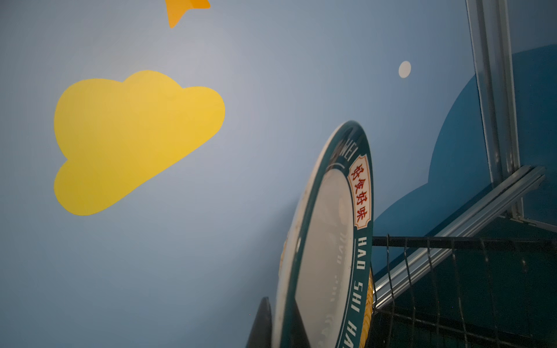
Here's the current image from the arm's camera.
From where this photo was taken, how far away is the point at x=502, y=44, in cm? Answer in JSON. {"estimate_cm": 34.7}
Please tell me whether the point at x=67, y=213 or the point at x=452, y=179 is farther from the camera. Answer in JSON. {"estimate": "point at x=452, y=179"}
What is the distance between the camera and the point at x=147, y=146, in cm? Answer in JSON. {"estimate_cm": 26.7}
